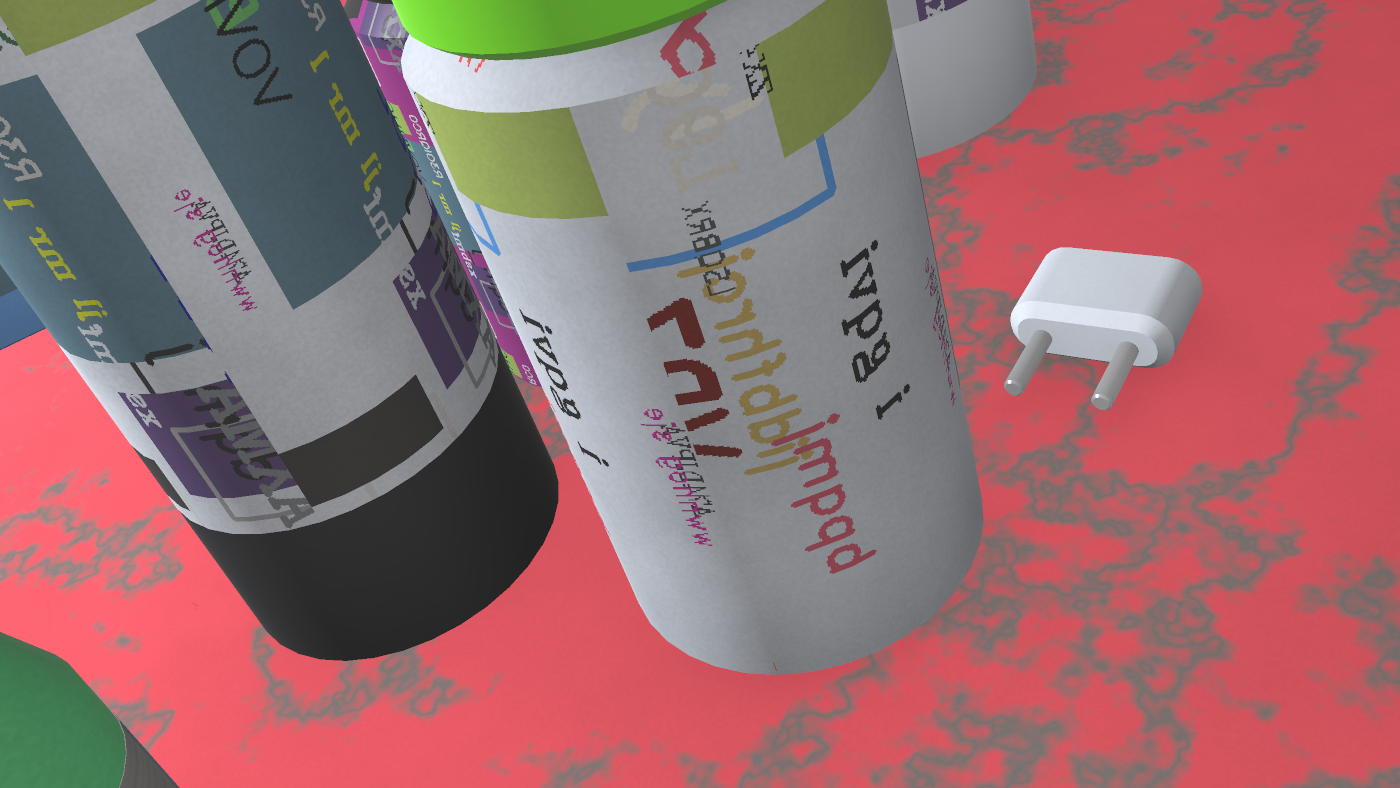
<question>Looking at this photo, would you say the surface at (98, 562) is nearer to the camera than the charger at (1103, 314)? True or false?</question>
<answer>False.</answer>
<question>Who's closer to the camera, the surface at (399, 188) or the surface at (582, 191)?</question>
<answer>surface at (582, 191)</answer>
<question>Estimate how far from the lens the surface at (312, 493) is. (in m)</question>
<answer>0.255</answer>
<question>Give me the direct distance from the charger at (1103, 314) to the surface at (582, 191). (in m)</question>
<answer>0.146</answer>
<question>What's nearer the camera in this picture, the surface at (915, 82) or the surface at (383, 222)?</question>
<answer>surface at (383, 222)</answer>
